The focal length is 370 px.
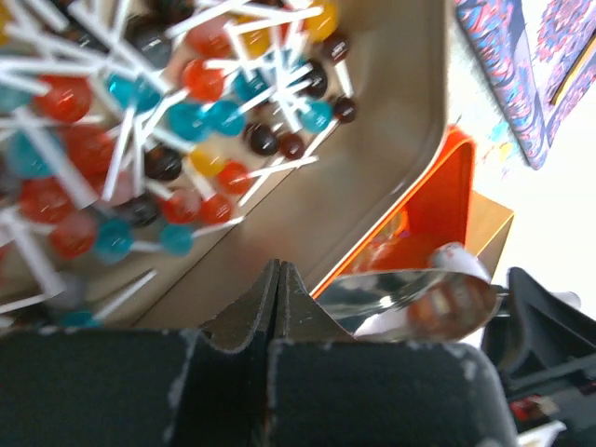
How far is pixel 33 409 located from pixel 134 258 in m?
0.131

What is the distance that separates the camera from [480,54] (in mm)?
240

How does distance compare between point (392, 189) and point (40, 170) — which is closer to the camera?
point (40, 170)

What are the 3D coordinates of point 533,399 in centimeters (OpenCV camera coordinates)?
(11.6, 8.6, 17.7)

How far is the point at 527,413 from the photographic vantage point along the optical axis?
0.175m

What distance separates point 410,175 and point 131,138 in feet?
0.389

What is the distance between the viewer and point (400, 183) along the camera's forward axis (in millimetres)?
169

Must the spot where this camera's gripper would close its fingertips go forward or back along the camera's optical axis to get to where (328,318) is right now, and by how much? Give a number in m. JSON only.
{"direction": "back", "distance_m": 0.061}

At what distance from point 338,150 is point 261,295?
4.31 inches

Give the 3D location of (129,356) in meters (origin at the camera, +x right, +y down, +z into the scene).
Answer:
(-0.015, 0.012, 0.032)

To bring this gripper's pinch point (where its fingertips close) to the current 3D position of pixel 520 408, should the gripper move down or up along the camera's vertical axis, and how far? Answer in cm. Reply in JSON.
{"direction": "down", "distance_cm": 7.2}

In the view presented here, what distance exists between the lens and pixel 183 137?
140 mm

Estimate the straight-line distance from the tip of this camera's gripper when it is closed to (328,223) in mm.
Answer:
34

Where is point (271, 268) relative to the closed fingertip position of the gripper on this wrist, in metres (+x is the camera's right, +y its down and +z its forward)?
(-0.003, -0.002, -0.019)

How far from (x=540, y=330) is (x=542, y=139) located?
1.037 feet

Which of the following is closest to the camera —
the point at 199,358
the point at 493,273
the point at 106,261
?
the point at 199,358

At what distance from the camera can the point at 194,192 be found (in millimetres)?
157

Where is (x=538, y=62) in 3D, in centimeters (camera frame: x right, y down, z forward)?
(22.5, -15.1, 33.5)

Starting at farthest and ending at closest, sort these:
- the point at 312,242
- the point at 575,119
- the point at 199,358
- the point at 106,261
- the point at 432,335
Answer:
1. the point at 575,119
2. the point at 432,335
3. the point at 312,242
4. the point at 106,261
5. the point at 199,358

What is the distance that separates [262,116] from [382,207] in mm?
67

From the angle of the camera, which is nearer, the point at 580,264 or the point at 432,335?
the point at 432,335

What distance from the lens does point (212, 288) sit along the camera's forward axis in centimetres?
16.5

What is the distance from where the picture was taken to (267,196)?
187 mm

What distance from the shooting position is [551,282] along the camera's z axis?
761 millimetres

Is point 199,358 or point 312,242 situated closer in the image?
point 199,358

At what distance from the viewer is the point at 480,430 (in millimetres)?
29
